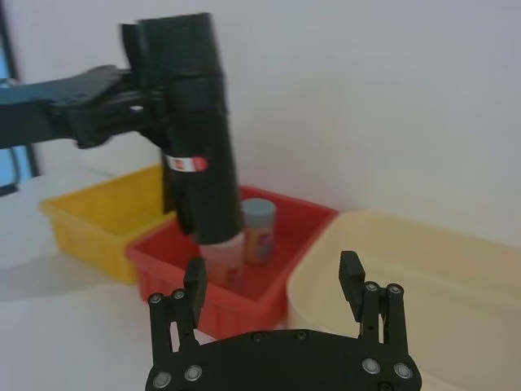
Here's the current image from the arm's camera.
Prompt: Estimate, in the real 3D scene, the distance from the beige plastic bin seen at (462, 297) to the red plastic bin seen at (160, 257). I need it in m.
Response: 0.384 meters.

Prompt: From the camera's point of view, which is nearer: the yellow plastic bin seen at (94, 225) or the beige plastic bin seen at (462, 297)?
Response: The beige plastic bin.

